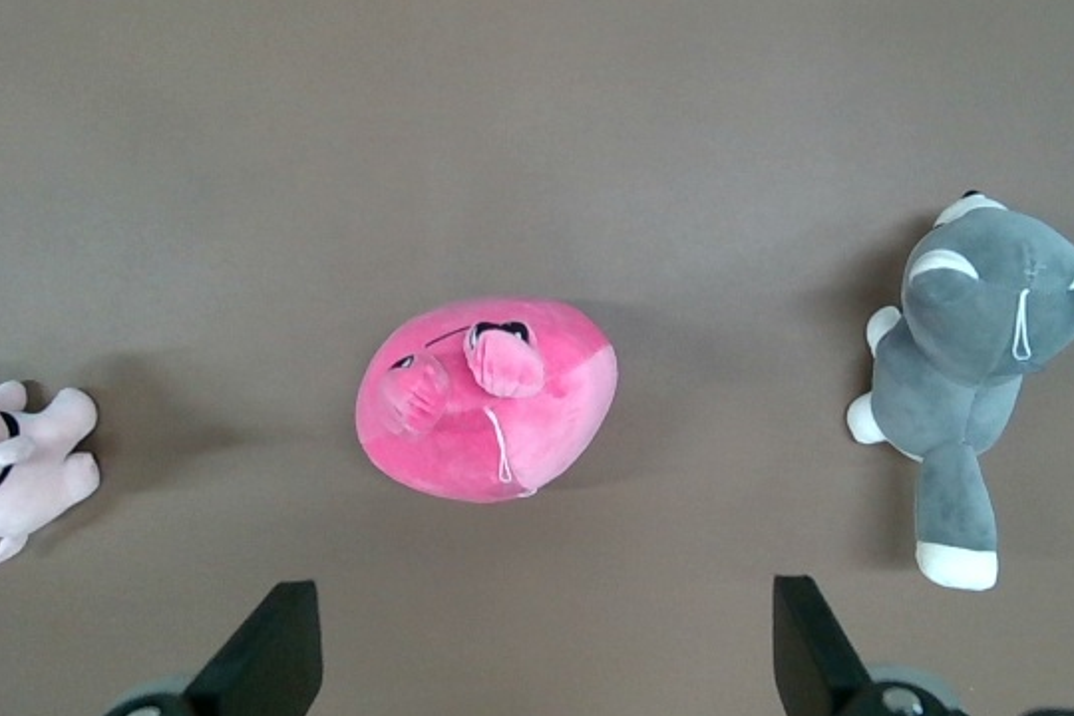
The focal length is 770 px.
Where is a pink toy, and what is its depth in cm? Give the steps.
Position in the image: (488, 392)
Edge pixels: (358, 400), (609, 400)
Apparent size = 609 − 358 = 251 px
True size ≈ 17.2 cm
Depth = focal length × true size / apparent size = 770 × 17.2 / 251 = 52.8 cm
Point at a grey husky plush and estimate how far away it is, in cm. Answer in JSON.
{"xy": [1001, 293], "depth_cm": 47.8}
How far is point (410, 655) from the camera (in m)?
0.644
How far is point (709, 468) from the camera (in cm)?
63.6
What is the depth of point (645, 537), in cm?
63.8
